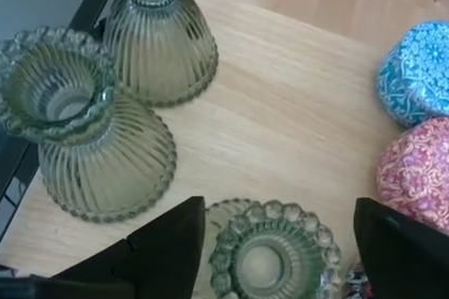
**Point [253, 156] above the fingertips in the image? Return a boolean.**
True

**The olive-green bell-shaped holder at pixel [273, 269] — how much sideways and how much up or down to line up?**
Left: 0.2 cm, down: 1.4 cm

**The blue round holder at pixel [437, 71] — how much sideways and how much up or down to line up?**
Right: 9.7 cm, up: 3.2 cm

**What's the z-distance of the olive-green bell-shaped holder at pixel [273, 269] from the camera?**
10.6 cm

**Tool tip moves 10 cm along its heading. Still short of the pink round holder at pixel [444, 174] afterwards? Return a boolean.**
False

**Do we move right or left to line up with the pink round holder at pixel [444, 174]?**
Right

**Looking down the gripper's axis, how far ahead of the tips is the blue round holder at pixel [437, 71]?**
10.0 cm

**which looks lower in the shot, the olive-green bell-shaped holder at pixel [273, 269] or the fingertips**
The olive-green bell-shaped holder at pixel [273, 269]

